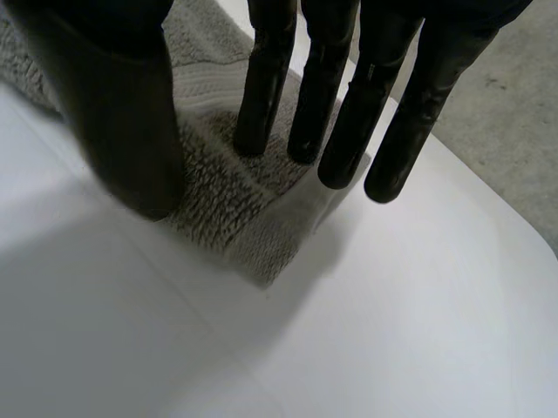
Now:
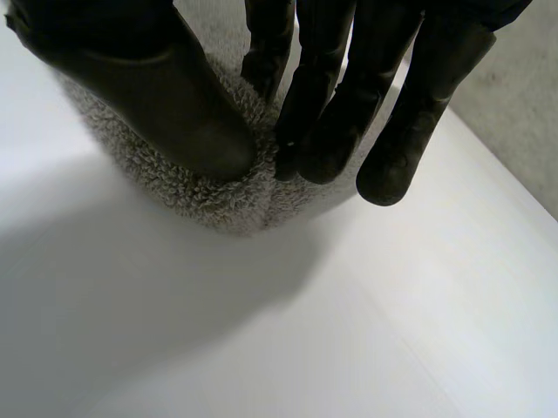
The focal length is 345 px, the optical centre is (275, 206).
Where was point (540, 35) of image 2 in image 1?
out of view
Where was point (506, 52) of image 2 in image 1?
out of view
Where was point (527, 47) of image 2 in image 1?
out of view
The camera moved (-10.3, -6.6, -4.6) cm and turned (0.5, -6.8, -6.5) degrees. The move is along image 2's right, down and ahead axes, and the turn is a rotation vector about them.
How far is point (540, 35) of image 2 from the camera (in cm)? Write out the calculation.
Same point in image 1: out of view, so can't triangulate
Depth ≈ 51.1 cm
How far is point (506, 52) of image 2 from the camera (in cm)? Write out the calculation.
Same point in image 1: out of view, so can't triangulate
Depth ≈ 54.0 cm
